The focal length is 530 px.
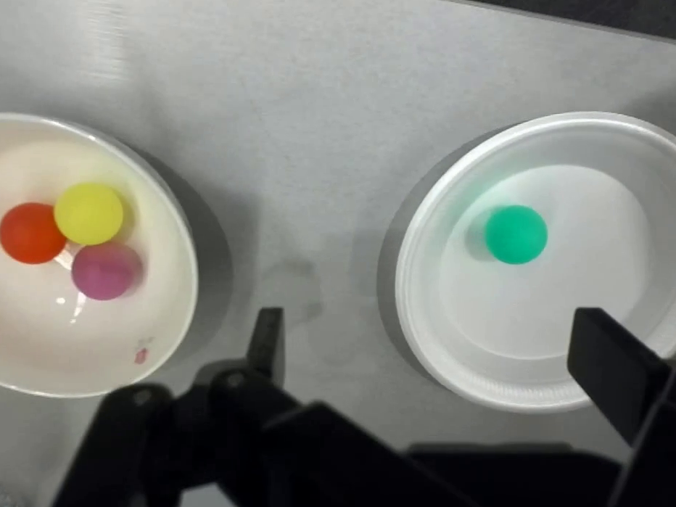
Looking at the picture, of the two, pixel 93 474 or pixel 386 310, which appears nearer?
pixel 93 474

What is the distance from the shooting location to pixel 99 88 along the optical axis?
0.33 meters

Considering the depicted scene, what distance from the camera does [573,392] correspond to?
0.42 m

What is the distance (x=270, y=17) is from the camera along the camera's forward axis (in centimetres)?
32.5

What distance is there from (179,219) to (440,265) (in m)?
0.19

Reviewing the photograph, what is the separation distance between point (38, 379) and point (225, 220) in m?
0.16

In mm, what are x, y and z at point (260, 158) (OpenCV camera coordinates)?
(-53, -64, 356)

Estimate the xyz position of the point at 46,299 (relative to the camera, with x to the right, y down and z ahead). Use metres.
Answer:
(-0.205, 0.032, 0.367)

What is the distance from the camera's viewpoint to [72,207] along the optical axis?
1.041 ft

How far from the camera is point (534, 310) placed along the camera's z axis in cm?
41.1

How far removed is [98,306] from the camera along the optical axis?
0.37 metres

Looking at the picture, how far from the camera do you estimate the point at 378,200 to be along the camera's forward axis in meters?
0.37

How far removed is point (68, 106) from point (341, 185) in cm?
18.4

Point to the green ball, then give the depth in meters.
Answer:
(515, 234), 0.350 meters

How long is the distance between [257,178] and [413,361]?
0.19 meters

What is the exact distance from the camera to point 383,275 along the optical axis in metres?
0.39

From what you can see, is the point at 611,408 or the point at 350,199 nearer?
the point at 611,408

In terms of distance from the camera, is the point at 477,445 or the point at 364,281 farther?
the point at 477,445
